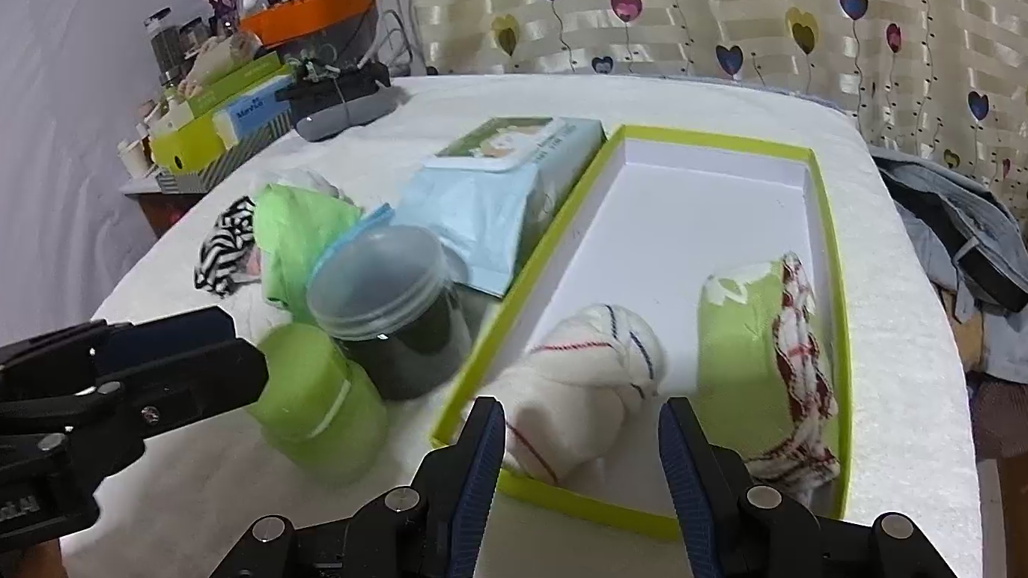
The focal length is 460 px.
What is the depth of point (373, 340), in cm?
18.2
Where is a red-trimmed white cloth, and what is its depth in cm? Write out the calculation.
Position in the image: (565, 395)
Endpoints: (535, 346), (615, 441)
Apparent size = √((615 − 535)² + (441 − 346)²) = 124 px
Physical size ≈ 4.6 cm
Depth = focal length × physical size ÷ apparent size = 460 × 4.6 ÷ 124 = 17.1 cm
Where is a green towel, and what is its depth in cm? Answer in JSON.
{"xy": [295, 223], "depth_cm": 25.9}
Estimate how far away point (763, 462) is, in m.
0.136
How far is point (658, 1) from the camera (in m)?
0.619
